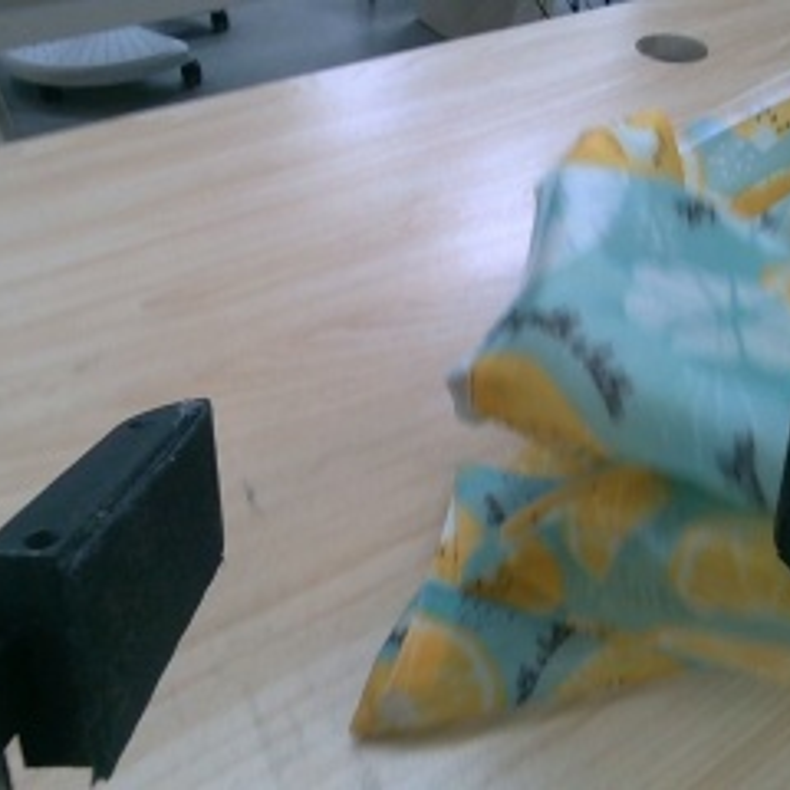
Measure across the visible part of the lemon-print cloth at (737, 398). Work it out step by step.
Physical span ≈ 16.0 cm
Endpoints: (710, 116), (765, 677)
Span in the image = √((765 - 710)² + (677 - 116)²) = 564 px
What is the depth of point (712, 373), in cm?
13.9
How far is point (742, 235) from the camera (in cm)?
15.4
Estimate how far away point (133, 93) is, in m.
1.706
